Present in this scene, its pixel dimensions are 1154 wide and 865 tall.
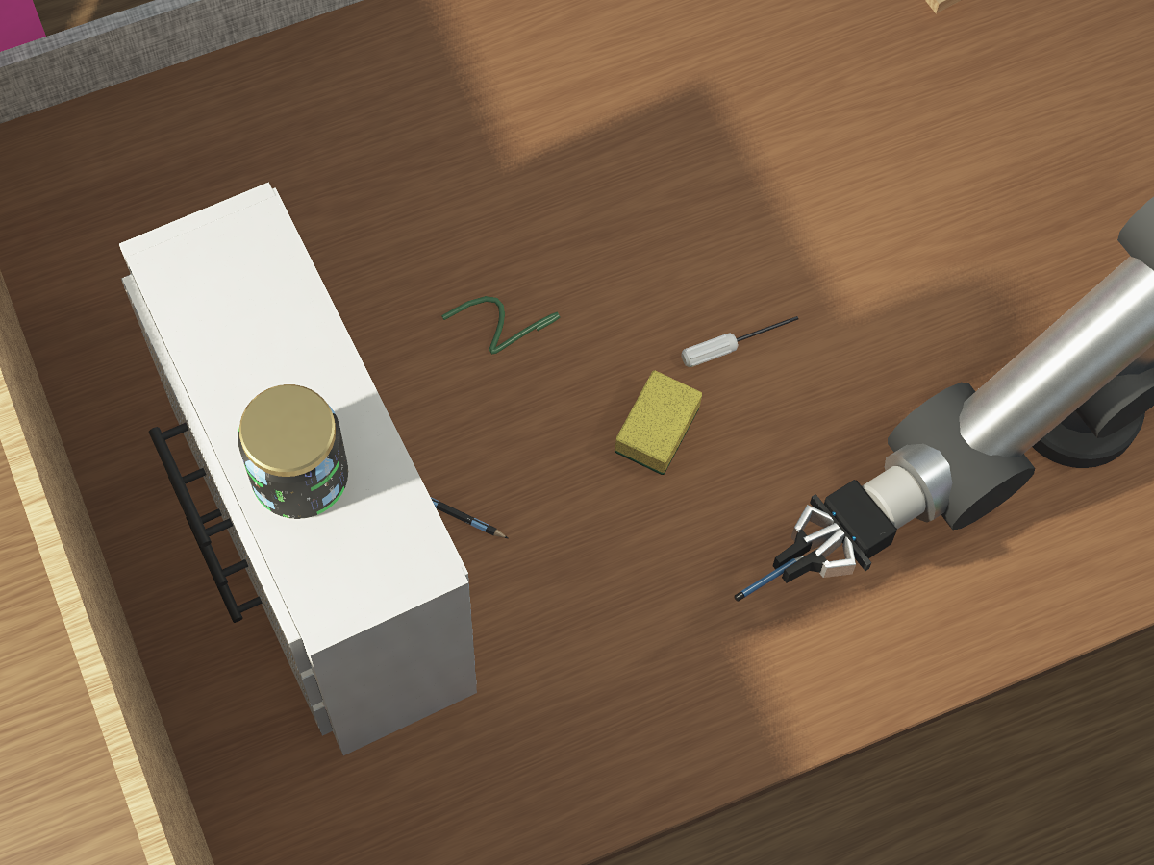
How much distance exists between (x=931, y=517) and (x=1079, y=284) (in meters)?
0.400

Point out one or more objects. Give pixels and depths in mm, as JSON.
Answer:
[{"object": "pencil", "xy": [467, 518], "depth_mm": 2285}, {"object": "jar", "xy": [292, 451], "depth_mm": 1795}]

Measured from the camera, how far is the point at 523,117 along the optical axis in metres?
2.488

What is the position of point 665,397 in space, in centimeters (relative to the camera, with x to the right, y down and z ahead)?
(9.8, -3.9, 231.0)

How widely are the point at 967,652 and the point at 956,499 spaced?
181 mm

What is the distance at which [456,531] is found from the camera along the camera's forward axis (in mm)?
2288

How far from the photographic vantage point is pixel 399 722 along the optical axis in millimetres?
2178

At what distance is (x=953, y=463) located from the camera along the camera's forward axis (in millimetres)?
2181

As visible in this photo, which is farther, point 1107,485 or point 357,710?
point 1107,485

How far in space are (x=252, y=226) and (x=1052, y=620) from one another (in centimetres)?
95.4

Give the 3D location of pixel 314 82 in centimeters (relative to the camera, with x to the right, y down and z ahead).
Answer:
(-31.3, -41.9, 250.0)

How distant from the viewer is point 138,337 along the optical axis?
236.7 centimetres

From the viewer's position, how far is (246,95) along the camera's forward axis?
2490mm

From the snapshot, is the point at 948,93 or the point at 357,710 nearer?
the point at 357,710

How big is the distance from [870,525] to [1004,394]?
0.192 metres

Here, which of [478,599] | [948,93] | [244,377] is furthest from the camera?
[948,93]

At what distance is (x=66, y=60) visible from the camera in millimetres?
2411

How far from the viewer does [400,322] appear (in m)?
2.382
